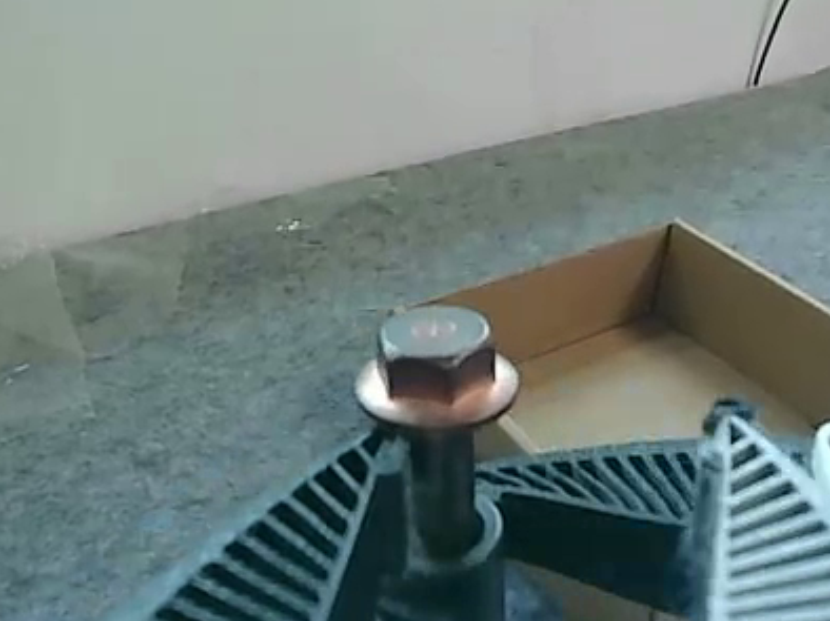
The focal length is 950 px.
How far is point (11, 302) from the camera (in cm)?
44.6
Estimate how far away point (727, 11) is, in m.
0.686
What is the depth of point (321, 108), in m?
0.543
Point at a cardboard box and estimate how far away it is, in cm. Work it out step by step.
Position in the image: (626, 335)
Opposite edges: (692, 229), (707, 407)
Apparent span = √((707 - 692)² + (407 - 229)²) = 179 px
Real span ≈ 8.0 cm
Distance = focal length · real span / apparent span = 950 · 8.0 / 179 = 42.5 cm
